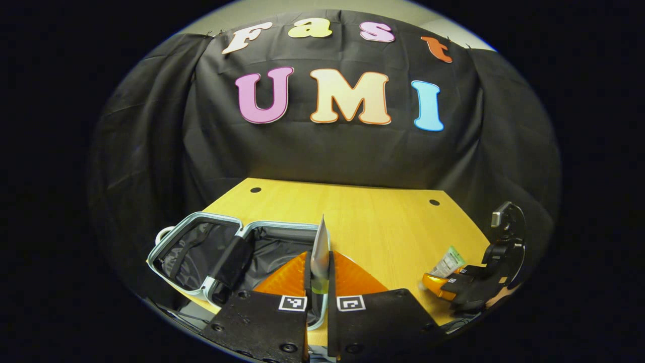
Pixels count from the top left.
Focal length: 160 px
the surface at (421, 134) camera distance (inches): 23.9
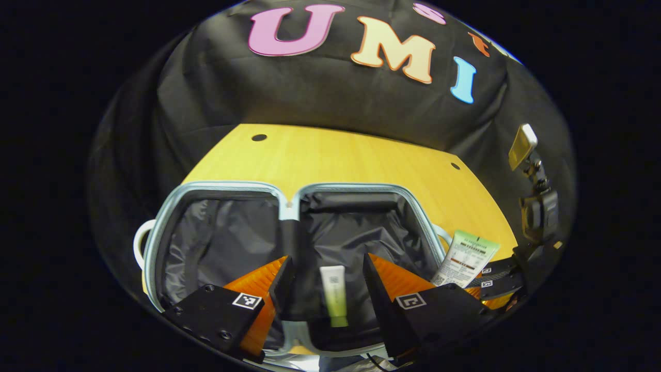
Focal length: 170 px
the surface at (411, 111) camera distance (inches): 21.5
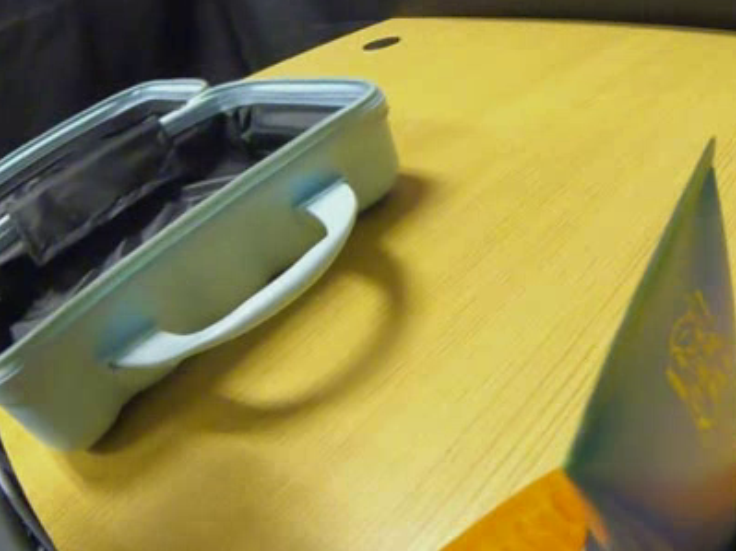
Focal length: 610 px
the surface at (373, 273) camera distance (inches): 14.1
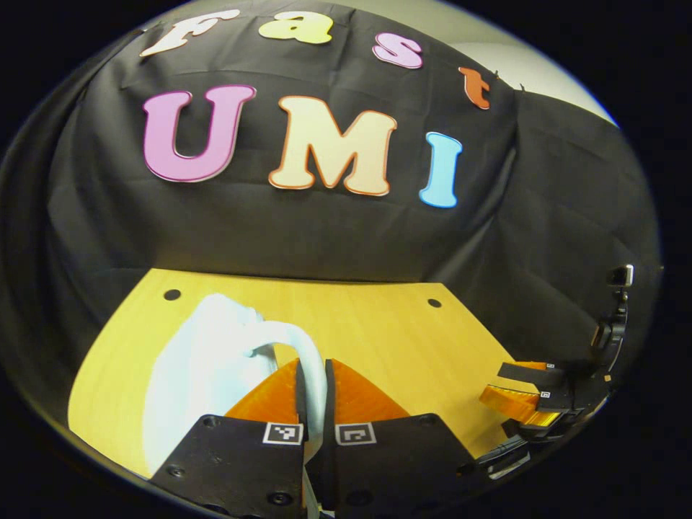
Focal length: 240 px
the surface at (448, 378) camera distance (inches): 17.7
